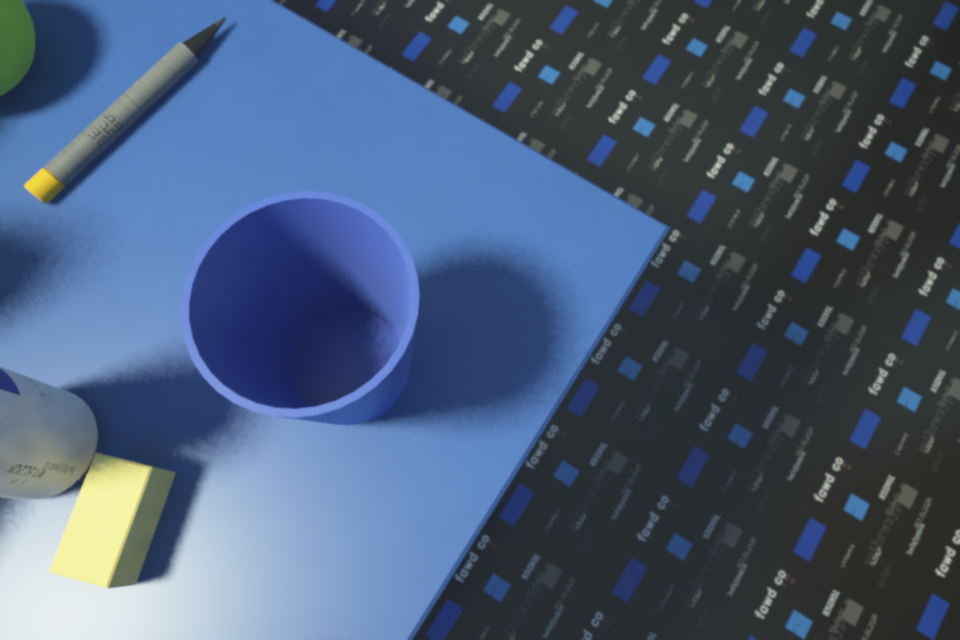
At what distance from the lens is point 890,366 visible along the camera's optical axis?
3.787 ft

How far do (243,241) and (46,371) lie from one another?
15.8cm

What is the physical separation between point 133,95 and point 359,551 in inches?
10.67

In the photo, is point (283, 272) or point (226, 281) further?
point (283, 272)

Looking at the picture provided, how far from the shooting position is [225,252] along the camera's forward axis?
0.29m

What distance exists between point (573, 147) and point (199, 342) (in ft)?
3.52

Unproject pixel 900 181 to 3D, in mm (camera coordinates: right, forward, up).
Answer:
(710, 1246, 234)

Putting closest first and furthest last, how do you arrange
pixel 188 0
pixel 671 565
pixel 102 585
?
pixel 102 585, pixel 188 0, pixel 671 565

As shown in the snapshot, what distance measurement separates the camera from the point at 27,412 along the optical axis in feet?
0.99

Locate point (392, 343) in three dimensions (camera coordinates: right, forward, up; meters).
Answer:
(-0.044, 0.370, -0.012)

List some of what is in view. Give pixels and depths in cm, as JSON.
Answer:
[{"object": "block", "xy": [112, 522], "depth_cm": 32.2}]

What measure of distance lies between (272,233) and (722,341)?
3.244ft

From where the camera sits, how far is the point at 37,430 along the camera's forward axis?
308mm

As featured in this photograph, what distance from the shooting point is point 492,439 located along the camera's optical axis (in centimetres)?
36.0

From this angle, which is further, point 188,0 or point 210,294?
point 188,0

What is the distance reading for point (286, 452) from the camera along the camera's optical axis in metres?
0.36

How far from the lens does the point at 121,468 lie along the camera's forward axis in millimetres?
329

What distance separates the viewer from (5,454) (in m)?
0.29
